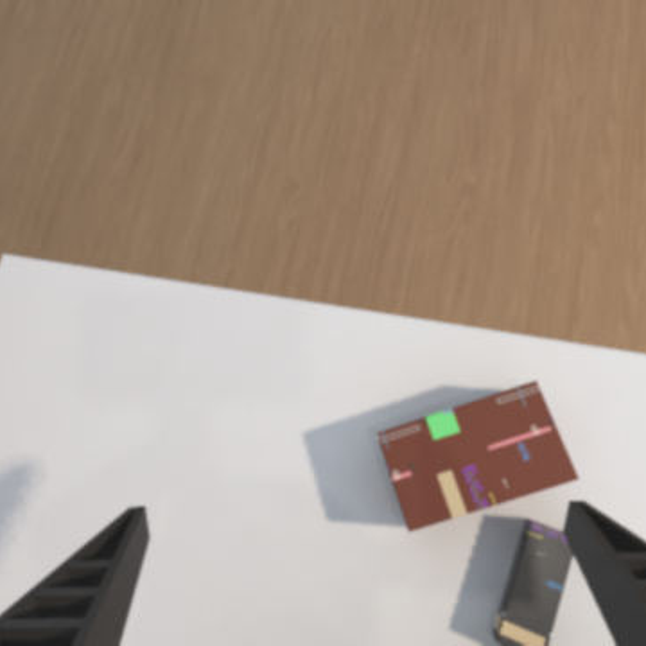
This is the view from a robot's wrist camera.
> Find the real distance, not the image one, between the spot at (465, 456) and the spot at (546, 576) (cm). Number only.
6.7
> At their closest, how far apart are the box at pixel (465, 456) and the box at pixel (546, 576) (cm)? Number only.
1.2
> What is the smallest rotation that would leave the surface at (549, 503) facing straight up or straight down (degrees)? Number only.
0
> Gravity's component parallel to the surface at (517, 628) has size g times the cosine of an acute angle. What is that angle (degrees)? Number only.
90
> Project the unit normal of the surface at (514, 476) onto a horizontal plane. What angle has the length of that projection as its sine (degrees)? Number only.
0
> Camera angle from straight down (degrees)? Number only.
19
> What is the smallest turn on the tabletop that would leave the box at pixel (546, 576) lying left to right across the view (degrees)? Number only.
69
